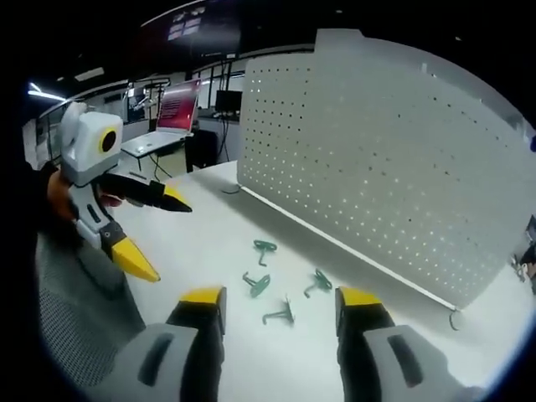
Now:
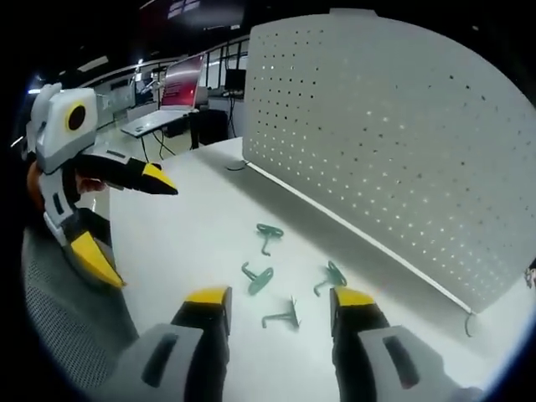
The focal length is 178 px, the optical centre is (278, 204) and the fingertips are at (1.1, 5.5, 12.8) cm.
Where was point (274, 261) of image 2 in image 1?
[270, 270]
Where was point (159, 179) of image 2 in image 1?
[177, 199]
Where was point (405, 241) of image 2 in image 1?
[382, 250]
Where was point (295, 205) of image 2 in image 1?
[285, 224]
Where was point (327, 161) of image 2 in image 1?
[312, 185]
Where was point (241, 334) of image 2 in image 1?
[245, 331]
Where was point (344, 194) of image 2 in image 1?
[327, 213]
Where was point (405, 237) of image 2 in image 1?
[382, 246]
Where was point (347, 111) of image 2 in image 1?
[334, 138]
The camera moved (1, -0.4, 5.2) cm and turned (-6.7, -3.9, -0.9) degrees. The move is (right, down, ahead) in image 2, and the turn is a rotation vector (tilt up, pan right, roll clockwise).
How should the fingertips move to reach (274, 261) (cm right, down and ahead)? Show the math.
Match in image 1: (270, 270)
Lens distortion: too large to triangulate
Depth ≈ 24.7 cm
Right of the camera ≈ -0.5 cm
Down from the camera ≈ 8.2 cm
Offset = (right, down, depth) - fingertips = (-0.5, 8.2, 24.7) - (1.1, 5.5, 12.8) = (-1.6, 2.7, 11.9) cm
If I closed now, would that point be between the fingertips? no
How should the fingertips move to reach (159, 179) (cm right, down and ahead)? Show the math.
Match in image 1: (177, 199)
Lens distortion: too large to triangulate
Depth ≈ 15.6 cm
Right of the camera ≈ -12.5 cm
Down from the camera ≈ -2.7 cm
Offset = (right, down, depth) - fingertips = (-12.5, -2.7, 15.6) - (1.1, 5.5, 12.8) = (-13.6, -8.2, 2.8) cm
If I closed now, would that point be between the fingertips? no
